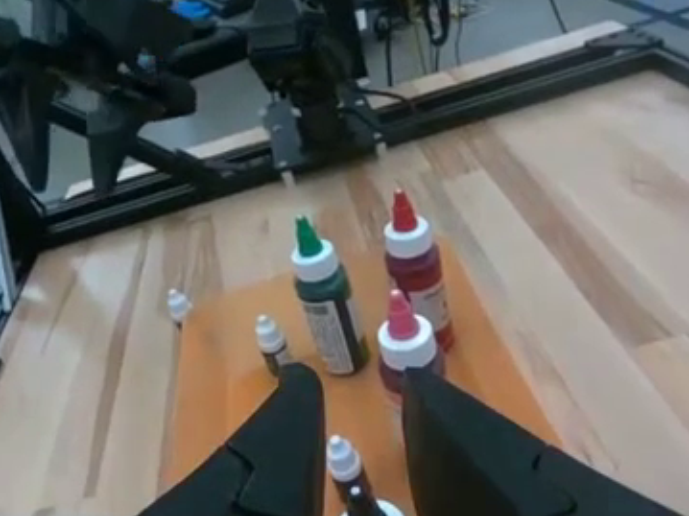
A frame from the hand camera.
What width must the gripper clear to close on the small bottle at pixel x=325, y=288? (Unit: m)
0.032 meters.
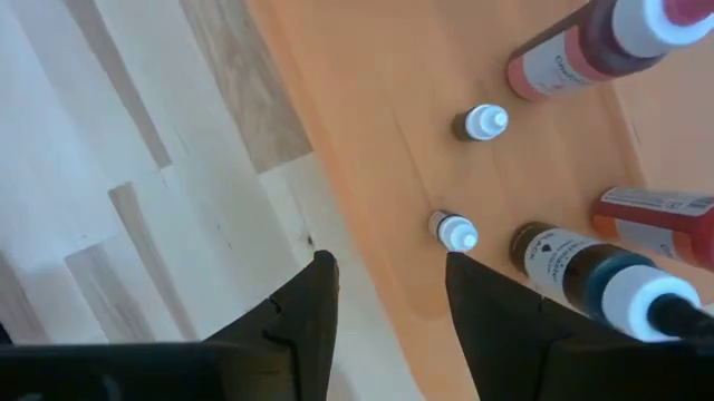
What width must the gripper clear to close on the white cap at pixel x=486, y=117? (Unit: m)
0.022 meters.
